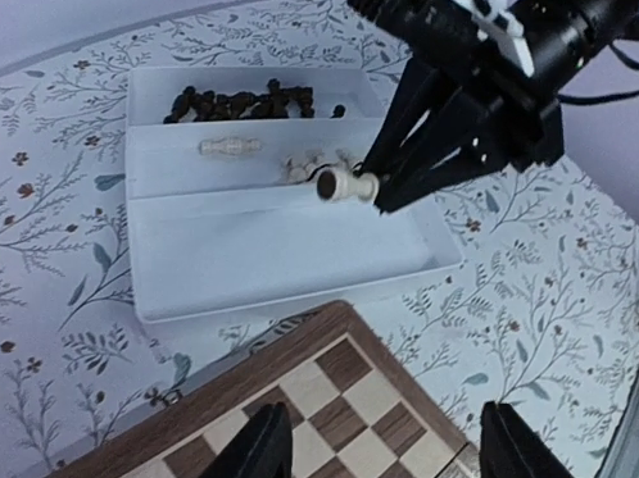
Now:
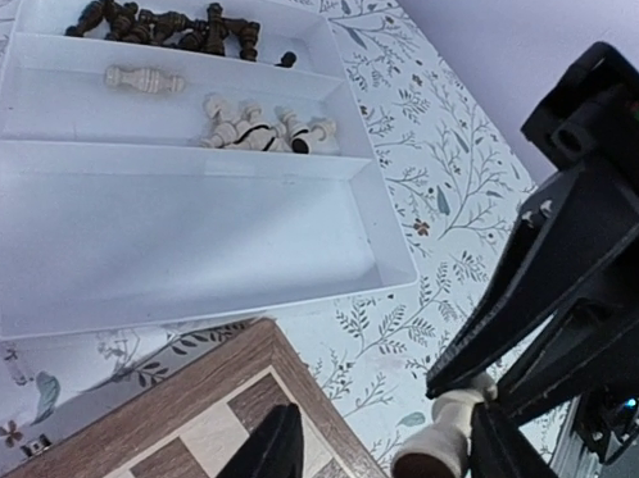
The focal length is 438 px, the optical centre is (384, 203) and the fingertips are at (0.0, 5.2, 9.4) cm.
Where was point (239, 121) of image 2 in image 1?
[307, 164]
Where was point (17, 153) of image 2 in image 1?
[145, 208]
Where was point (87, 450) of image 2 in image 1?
[211, 396]
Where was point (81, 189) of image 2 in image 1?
[195, 226]
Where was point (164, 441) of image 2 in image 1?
[267, 388]
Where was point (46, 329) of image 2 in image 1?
[180, 314]
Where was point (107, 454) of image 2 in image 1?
[225, 398]
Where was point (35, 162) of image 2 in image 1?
[159, 212]
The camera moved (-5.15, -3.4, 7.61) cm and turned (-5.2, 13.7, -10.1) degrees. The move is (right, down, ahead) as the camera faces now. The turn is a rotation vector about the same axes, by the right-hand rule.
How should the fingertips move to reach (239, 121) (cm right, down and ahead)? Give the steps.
Match in image 1: (307, 164)
Lens distortion: too large to triangulate
Estimated depth ≈ 29.3 cm
Right of the camera ≈ -10.2 cm
Down from the camera ≈ -5.8 cm
Offset = (right, down, depth) - fingertips = (-10.2, -5.8, 29.3) - (0.0, 5.2, 9.4) = (-10.2, -11.0, 19.9) cm
Is that point where the fingertips would close? no
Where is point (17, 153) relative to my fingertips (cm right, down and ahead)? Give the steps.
Match in image 1: (145, 208)
Lens distortion: too large to triangulate
Estimated depth ≈ 17.6 cm
Right of the camera ≈ -19.6 cm
Down from the camera ≈ -2.7 cm
Offset = (right, down, depth) - fingertips = (-19.6, -2.7, 17.6) - (0.0, 5.2, 9.4) = (-19.6, -7.9, 8.2) cm
Is that point where the fingertips would close? no
